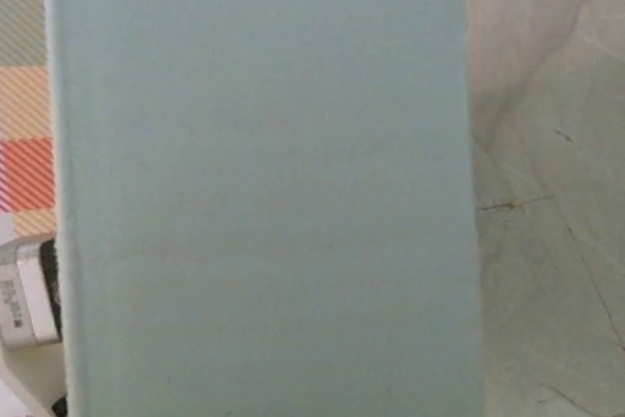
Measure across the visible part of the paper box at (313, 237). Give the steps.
Physical span ~ 4.2 cm
Opposite edges: (60, 250), (474, 229)
Span in the image = sqrt((474 - 60)**2 + (250 - 229)**2) = 415 px
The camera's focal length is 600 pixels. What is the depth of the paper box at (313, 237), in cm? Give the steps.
Distance = focal length * physical span / span in the image = 600 * 4.2 / 415 = 6.1 cm
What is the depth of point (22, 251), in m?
0.24
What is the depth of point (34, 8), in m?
0.72
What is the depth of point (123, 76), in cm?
5.9
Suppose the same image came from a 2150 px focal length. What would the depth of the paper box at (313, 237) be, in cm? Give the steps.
Distance = focal length * physical span / span in the image = 2150 * 4.2 / 415 = 21.8 cm
